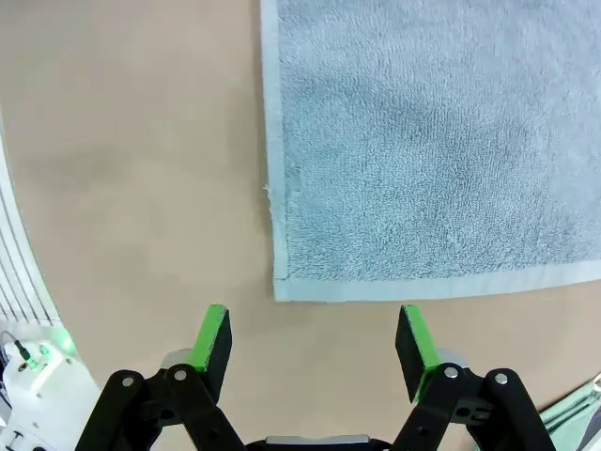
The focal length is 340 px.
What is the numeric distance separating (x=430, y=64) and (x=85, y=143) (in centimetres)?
18.2

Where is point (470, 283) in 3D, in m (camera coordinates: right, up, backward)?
(0.104, -0.031, -0.190)

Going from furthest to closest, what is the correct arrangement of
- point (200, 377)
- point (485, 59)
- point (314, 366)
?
point (314, 366) → point (485, 59) → point (200, 377)

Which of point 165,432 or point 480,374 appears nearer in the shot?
point 480,374

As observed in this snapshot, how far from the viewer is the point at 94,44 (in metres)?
0.133

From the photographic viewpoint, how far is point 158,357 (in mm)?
219

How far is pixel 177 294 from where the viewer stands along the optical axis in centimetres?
19.5

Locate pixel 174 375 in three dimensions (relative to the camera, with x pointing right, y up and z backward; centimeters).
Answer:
(-3.9, -4.3, -9.3)

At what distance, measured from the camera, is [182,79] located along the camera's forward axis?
14.4cm

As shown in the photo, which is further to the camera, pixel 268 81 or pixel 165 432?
pixel 165 432

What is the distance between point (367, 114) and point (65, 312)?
243 millimetres

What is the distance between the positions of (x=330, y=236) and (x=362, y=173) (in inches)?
1.46

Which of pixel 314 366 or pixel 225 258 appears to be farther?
pixel 314 366

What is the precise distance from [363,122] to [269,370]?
0.170 meters

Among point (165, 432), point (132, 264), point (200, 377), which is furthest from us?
point (165, 432)

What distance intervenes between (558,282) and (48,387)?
23.12 inches

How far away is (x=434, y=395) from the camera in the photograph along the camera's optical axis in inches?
3.30

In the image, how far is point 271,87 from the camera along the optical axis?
146 millimetres

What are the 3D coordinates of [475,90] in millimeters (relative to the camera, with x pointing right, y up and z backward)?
(87, 71, -144)

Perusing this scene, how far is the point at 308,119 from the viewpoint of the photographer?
0.153 meters

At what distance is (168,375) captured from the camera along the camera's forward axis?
0.093 metres

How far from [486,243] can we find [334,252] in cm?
9.1

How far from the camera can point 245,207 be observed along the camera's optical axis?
0.561ft
